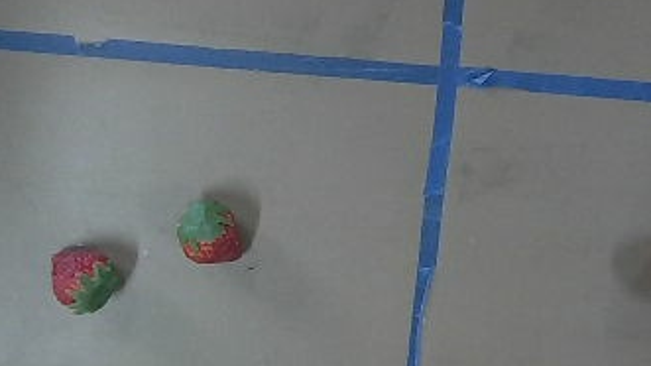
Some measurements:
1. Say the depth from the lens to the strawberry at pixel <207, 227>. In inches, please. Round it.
approx. 18 inches
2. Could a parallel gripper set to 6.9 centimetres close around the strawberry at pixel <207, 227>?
yes
